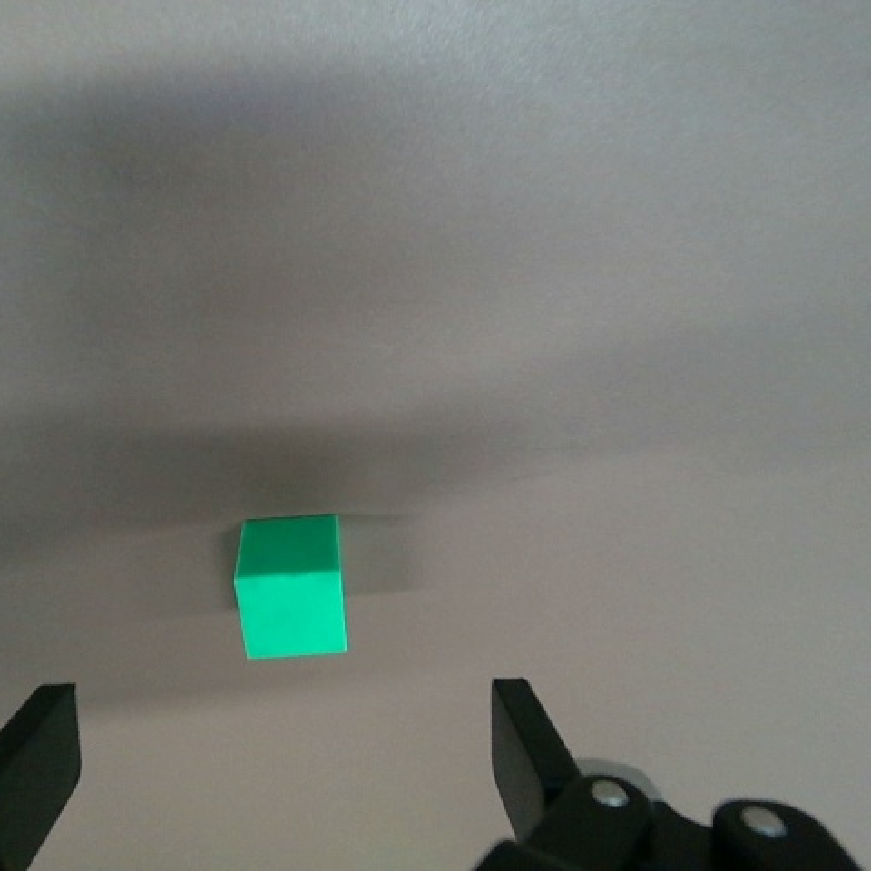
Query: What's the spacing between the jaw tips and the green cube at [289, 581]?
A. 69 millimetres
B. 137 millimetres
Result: A
